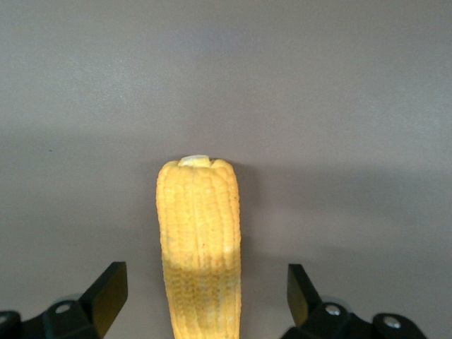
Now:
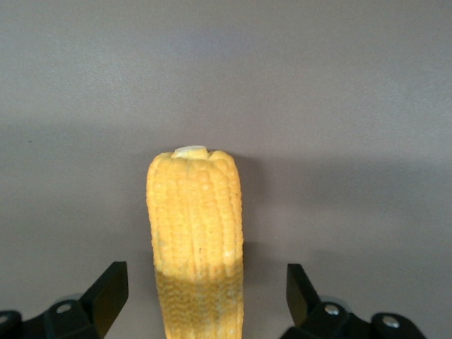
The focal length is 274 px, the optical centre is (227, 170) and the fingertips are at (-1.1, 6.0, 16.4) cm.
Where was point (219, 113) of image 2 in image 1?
[219, 126]
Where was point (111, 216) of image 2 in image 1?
[122, 217]
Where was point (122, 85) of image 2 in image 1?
[134, 101]
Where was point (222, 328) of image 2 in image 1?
[222, 316]
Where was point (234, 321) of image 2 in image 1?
[232, 310]
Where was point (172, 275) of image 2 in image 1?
[178, 267]
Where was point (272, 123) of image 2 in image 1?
[266, 135]
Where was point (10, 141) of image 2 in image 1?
[33, 150]
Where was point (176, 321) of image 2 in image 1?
[181, 309]
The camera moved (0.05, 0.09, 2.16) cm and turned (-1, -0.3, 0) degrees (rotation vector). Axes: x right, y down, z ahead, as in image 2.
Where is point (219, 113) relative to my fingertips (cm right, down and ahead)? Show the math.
In image 1: (219, 126)
Lens distortion: small
Without the rotation = (219, 126) rotated by (1, 0.3, 0) degrees = (220, 121)
Disparity in y = 121 − 113 = 8 px, too small to triangulate
Depth by eye ≈ 16.6 cm
Right of the camera = (x − centre x) × depth ÷ focal length = (219 − 227) × 16.6 ÷ 274 = -0.5 cm
Down from the camera = (y − centre y) × depth ÷ focal length = (113 − 170) × 16.6 ÷ 274 = -3.5 cm
From the fingertips = (right, down, depth) − fingertips = (-0.5, -3.5, 16.6) − (-1.1, 6.0, 16.4) = (0.6, -9.5, 0.2) cm
Would the fingertips close on that exact spot? no
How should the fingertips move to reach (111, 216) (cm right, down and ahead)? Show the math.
In image 1: (122, 217)
Lens distortion: small
Without the rotation = (122, 217) rotated by (1, 0.3, 0) degrees = (124, 212)
Disparity in x = 124 − 111 = 13 px
Pixels from centre = 124 − 227 = -103 px
Depth = (focal length × move right − pixels from centre × move ahead) ÷ disparity = (274 × 0.05 − (-103) × 2.16) ÷ 13 = (13.7 − (-222.48)) ÷ 13 = 236.18 ÷ 13 = 18.2 cm
Right of the camera = (x − centre x) × depth ÷ focal length = (111 − 227) × 18.2 ÷ 274 = -7.7 cm
Down from the camera = (y − centre y) × depth ÷ focal length = (216 − 170) × 18.2 ÷ 274 = 3.1 cm
From the fingertips = (right, down, depth) − fingertips = (-7.7, 3.1, 18.2) − (-1.1, 6.0, 16.4) = (-6.6, -2.9, 1.8) cm
Would the fingertips close on that exact spot? no
